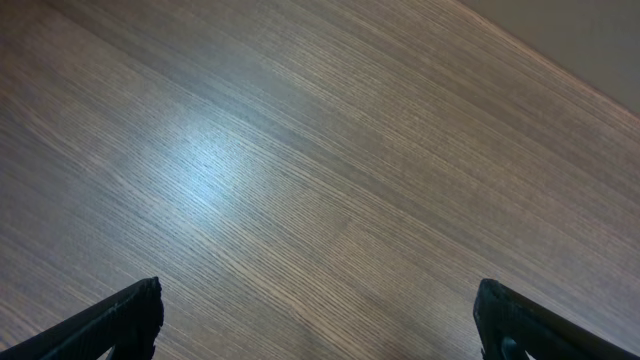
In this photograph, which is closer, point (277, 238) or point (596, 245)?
point (277, 238)

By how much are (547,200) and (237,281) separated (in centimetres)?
31.9

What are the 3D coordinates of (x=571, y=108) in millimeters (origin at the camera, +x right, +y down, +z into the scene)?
(281, -82, 361)

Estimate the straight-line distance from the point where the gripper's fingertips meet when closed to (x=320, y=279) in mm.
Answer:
206

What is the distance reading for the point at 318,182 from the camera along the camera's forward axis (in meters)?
0.314

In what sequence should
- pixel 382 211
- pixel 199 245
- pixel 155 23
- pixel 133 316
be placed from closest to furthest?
1. pixel 133 316
2. pixel 199 245
3. pixel 382 211
4. pixel 155 23

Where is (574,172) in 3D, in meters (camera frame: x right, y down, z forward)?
(0.270, -0.009, 0.343)

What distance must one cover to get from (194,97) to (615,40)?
1.382 feet

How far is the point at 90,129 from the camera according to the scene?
1.001 ft

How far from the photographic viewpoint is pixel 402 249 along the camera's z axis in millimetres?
307

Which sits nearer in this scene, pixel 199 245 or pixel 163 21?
pixel 199 245

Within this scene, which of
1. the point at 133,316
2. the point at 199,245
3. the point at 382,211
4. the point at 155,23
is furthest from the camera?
the point at 155,23

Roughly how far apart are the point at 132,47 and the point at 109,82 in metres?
0.044

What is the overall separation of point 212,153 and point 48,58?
19.1cm

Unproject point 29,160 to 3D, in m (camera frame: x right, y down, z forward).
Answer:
(-0.267, -0.019, 0.294)

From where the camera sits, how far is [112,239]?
285 mm

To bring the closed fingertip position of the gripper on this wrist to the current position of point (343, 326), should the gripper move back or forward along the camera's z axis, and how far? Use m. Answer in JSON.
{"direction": "forward", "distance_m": 0.191}

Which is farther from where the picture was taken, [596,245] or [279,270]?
[596,245]

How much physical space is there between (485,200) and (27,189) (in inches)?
16.96

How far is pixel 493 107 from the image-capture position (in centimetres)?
35.2

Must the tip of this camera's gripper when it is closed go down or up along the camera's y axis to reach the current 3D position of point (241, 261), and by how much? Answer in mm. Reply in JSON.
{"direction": "down", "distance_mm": 38}

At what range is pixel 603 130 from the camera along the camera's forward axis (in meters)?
0.358

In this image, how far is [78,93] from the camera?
0.312 metres

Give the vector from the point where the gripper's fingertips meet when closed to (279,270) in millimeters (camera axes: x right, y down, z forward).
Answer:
(-37, 47, 197)

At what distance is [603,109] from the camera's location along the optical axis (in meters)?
0.365

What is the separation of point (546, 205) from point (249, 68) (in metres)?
0.337

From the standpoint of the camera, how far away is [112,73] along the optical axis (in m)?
0.320
